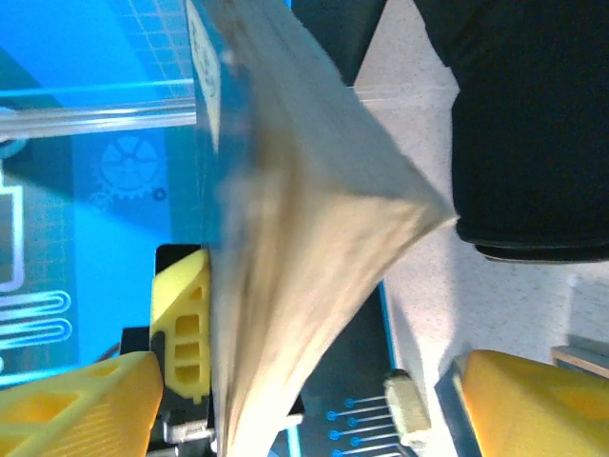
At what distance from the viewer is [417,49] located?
0.466 meters

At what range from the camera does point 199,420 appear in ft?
0.546

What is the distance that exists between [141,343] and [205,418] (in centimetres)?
6.1

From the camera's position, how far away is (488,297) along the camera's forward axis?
372mm

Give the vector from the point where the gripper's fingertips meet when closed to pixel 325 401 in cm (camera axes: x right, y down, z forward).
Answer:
(3.8, 30.2, 64.7)

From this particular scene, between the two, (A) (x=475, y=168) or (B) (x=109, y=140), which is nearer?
(A) (x=475, y=168)

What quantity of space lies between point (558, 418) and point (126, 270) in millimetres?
797

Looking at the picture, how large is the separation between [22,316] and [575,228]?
876mm

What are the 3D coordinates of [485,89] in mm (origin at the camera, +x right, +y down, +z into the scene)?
(140, -110, 287)

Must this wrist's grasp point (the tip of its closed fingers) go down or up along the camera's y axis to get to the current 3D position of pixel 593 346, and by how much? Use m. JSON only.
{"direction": "down", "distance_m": 0.044}

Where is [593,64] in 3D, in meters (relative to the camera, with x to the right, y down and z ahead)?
(0.156, -0.091, 0.201)

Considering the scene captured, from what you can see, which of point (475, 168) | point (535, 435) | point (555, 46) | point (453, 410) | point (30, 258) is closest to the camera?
point (535, 435)

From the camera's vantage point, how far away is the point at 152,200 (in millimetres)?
779

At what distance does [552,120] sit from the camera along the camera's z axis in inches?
8.84

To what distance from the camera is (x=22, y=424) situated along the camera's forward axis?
0.061 meters

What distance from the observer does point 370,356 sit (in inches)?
30.00

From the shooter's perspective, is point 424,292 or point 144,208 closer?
point 424,292

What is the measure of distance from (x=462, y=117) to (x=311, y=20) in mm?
404

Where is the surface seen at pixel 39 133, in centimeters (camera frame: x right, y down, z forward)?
(-55.9, -20.6, 77.2)

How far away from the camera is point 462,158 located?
28.8 cm

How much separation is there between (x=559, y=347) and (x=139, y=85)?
2.544 ft

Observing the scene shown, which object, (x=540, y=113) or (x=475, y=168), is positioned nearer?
(x=540, y=113)

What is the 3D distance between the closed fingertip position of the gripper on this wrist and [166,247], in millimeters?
190

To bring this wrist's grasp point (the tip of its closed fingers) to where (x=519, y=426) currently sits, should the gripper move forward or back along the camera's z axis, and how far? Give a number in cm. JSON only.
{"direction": "back", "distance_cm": 2.3}

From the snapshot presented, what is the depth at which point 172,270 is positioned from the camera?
0.165m

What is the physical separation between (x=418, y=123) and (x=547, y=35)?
0.842 feet

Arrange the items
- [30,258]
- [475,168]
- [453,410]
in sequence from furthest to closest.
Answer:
[30,258]
[453,410]
[475,168]
